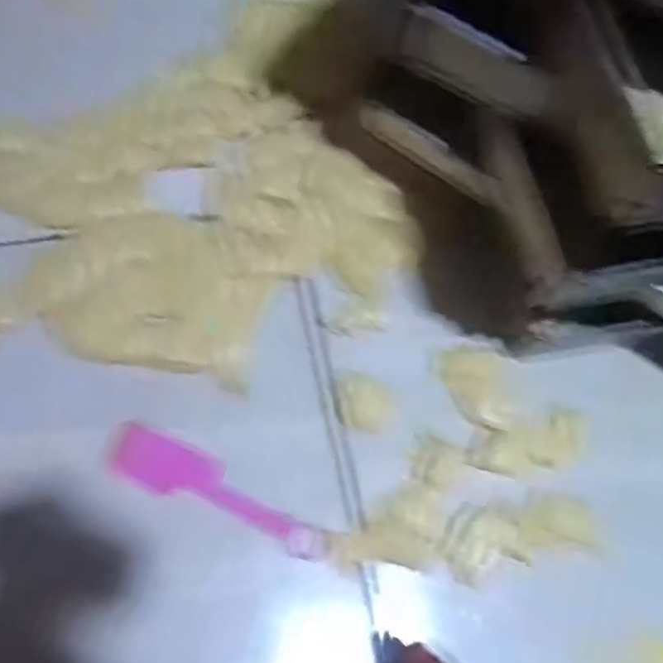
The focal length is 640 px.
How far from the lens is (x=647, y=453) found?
2.602 feet

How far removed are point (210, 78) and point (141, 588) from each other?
479mm

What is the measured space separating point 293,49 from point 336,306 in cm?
27.8

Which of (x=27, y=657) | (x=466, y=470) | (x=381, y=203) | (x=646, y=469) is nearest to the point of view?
(x=27, y=657)

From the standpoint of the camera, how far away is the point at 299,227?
0.593 meters

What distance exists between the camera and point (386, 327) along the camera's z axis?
583 mm

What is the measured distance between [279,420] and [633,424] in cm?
49.1

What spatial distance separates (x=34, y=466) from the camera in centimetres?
47.8

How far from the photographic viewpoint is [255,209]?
592 millimetres

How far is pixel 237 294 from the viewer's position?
563 millimetres

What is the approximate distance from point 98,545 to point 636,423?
64.2cm

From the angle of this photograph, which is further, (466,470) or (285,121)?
(285,121)

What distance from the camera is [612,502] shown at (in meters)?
0.798

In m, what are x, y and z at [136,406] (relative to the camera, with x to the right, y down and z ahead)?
(-0.161, 0.062, 0.512)

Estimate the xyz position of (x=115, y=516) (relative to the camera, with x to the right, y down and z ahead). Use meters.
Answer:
(-0.169, 0.145, 0.482)

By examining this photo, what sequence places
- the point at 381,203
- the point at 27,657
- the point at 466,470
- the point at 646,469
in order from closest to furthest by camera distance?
the point at 27,657 < the point at 466,470 < the point at 381,203 < the point at 646,469

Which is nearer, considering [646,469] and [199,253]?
[199,253]

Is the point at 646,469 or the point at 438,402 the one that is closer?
the point at 438,402

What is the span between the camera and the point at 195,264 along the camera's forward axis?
0.563 m

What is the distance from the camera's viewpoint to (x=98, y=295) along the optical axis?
21.27 inches

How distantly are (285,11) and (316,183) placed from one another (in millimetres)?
202

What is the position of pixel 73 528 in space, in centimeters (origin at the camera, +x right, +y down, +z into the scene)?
(-20.0, 15.3, 47.3)

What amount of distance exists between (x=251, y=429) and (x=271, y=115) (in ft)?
1.024
